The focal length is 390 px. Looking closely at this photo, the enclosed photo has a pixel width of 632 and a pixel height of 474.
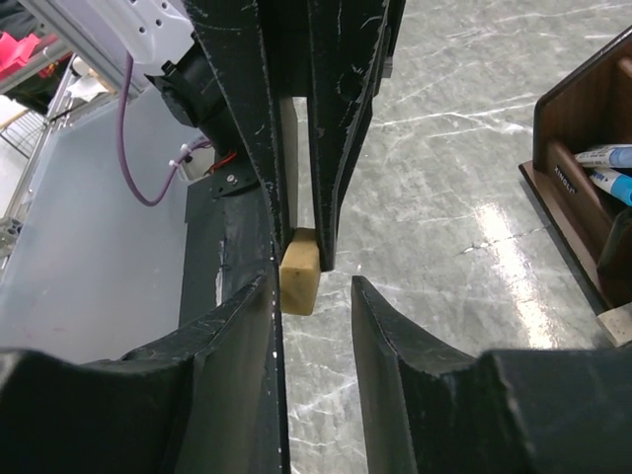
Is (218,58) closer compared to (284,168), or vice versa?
(218,58)

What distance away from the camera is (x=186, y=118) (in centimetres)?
45.5

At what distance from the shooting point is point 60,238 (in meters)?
0.619

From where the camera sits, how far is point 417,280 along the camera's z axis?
0.340 m

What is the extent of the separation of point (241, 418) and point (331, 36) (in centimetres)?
10.4

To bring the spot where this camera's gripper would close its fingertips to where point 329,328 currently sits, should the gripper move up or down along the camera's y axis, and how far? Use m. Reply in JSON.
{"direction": "down", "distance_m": 0.066}

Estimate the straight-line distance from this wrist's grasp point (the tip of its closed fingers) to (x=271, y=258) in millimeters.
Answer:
271

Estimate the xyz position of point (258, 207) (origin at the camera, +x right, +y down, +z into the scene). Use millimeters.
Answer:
(-77, -32, 460)

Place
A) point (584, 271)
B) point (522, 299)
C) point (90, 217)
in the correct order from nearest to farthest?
point (584, 271)
point (522, 299)
point (90, 217)

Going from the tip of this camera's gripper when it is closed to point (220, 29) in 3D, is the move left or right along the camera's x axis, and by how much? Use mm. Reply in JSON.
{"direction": "left", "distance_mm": 23}

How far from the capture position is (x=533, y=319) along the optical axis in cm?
28.8

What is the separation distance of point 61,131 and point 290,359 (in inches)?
31.47

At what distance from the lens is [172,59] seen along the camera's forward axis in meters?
0.401

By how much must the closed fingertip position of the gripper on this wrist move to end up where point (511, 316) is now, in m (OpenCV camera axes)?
(0.149, 0.044, 0.146)

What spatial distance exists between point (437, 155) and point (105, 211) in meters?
0.504

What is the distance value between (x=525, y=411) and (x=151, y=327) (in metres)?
0.469

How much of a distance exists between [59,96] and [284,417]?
1.008 m

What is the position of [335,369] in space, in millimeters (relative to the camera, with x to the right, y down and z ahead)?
(10, 115, 331)

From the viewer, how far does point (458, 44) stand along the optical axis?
0.463 metres

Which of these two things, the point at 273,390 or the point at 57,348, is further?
the point at 57,348

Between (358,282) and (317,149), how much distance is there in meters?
0.048

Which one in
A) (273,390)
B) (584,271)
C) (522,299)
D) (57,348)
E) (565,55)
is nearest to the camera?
(584,271)

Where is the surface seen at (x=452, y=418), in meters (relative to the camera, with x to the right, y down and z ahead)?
(0.014, 0.019, 0.041)

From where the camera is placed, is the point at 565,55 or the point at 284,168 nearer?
the point at 284,168

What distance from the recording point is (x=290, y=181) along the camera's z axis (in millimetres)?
151

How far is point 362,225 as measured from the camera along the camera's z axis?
0.393 meters

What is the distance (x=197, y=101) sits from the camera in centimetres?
43.4
